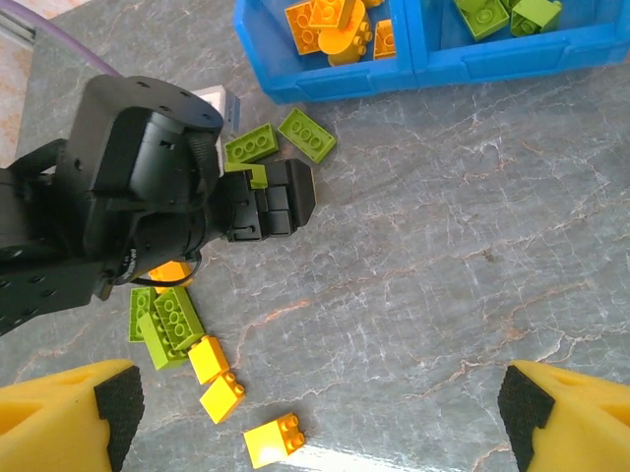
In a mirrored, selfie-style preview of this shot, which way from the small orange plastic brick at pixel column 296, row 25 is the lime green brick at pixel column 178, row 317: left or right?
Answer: Right
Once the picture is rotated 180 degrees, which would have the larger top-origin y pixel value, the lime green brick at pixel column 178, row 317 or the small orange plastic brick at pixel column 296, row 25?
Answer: The small orange plastic brick
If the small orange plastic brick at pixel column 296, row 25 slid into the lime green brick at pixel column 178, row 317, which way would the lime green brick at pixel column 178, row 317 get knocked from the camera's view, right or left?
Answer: Left
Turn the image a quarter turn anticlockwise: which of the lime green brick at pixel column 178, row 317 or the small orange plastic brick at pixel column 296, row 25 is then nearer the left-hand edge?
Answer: The small orange plastic brick
